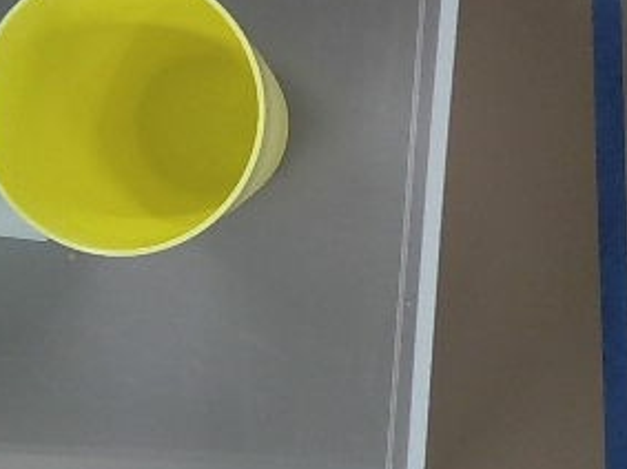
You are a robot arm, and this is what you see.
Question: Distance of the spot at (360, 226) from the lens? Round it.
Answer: 35 centimetres

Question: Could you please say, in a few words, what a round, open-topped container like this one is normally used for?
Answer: Holding things

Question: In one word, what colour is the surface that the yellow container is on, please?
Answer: Grey

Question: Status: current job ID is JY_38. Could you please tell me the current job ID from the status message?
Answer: The current job ID is JY_38.

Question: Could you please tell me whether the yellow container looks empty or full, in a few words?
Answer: It looks empty.

